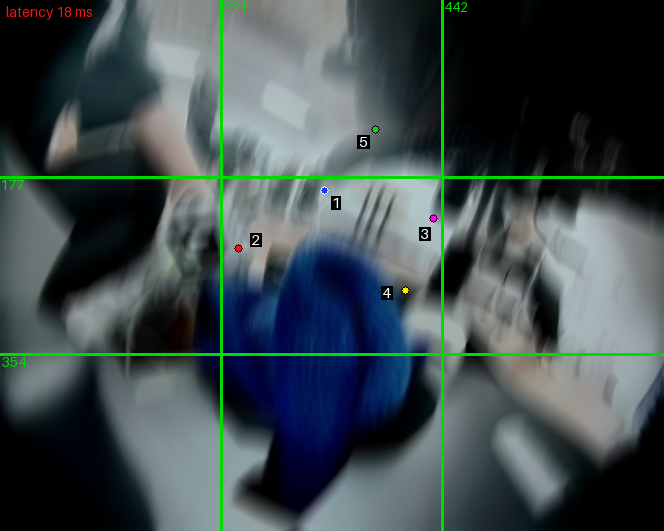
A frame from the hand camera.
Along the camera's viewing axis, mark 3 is 217 cm out.
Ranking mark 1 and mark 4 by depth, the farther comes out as mark 1.
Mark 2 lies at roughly 15 cm from the camera.
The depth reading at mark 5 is 30 cm.
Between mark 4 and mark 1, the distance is 327 cm.
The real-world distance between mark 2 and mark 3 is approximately 274 cm.
